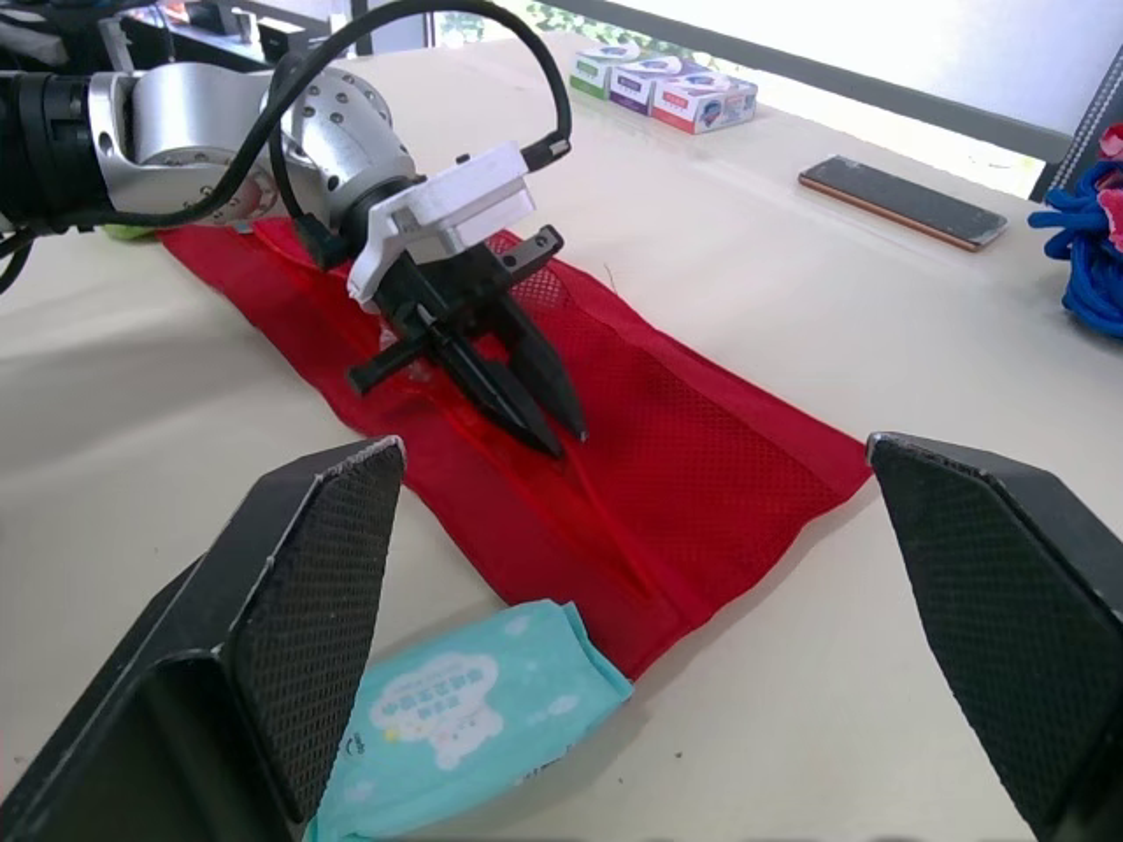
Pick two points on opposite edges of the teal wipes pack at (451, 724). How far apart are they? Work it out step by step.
Real size ≈ 5.1 cm
Edge pixels: (419, 647), (484, 801)
Size in pixels = √((484 - 419)² + (801 - 647)²) = 167 px
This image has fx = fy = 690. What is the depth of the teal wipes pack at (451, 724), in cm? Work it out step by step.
Distance from the camera = focal length · real size / size in pixels = 690 · 5.1 / 167 = 21.1 cm
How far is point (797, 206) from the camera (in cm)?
55.3
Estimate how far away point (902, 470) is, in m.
0.094
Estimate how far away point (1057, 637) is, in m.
0.064
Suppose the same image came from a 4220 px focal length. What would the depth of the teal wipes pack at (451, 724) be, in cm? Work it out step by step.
Distance from the camera = focal length · real size / size in pixels = 4220 · 5.1 / 167 = 128.9 cm
